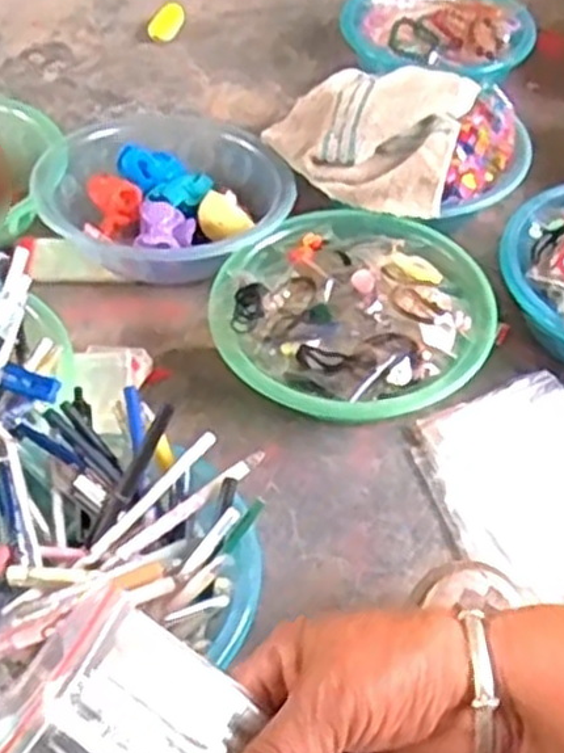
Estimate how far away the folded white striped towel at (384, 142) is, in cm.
94.8
